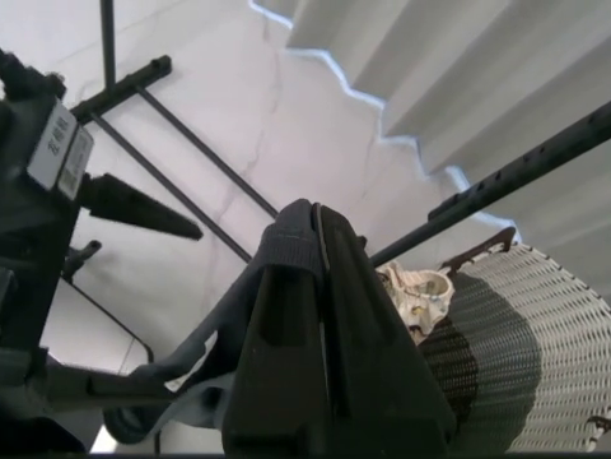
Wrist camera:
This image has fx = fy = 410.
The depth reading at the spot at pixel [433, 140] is 1275 mm.
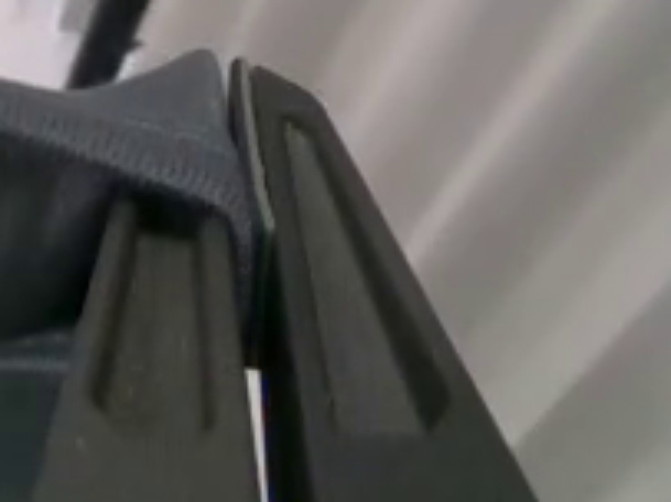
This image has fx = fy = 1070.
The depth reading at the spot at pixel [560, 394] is 1423 mm.
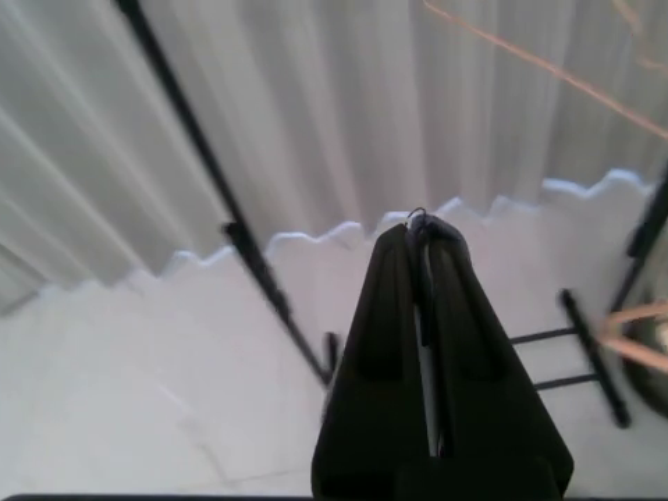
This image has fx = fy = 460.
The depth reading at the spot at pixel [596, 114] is 1284 mm.
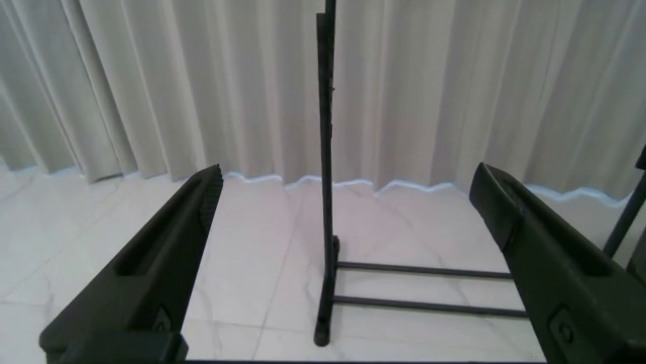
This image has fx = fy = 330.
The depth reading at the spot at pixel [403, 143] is 1415 mm.
